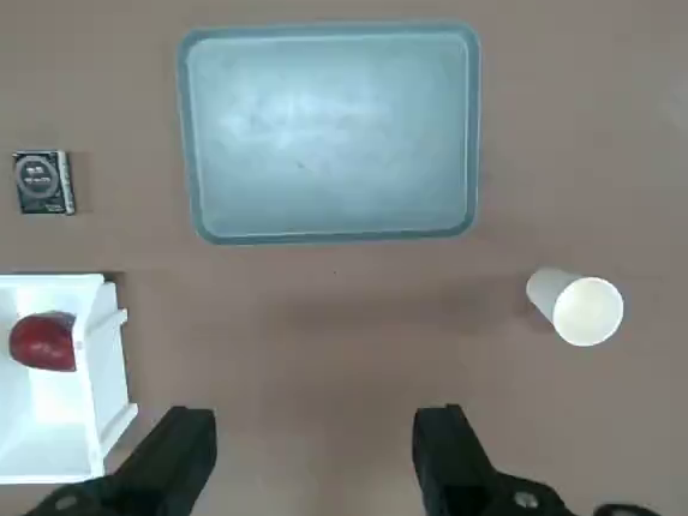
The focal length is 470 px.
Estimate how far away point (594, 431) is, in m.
0.656
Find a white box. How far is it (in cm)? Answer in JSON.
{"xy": [35, 426], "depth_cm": 62.0}
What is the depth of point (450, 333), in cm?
61.6
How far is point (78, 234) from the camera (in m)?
0.576
